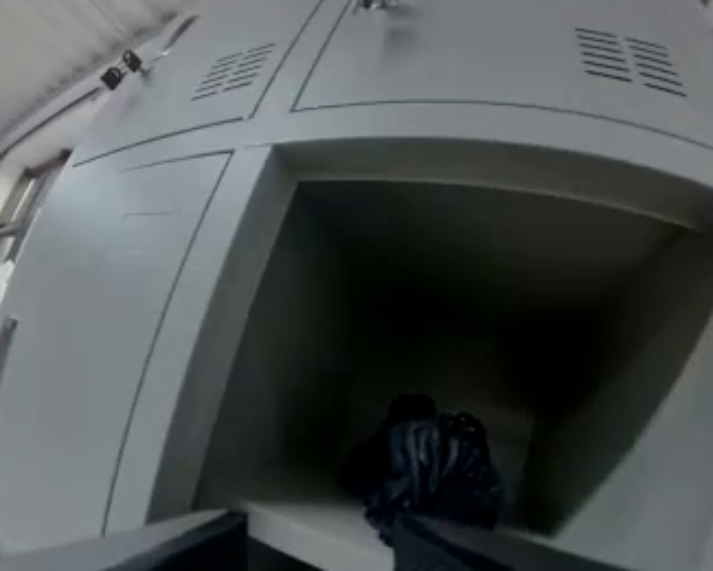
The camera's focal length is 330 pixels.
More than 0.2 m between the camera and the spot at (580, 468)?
yes
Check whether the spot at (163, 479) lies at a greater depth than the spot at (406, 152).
no
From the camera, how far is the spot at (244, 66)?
0.255 m
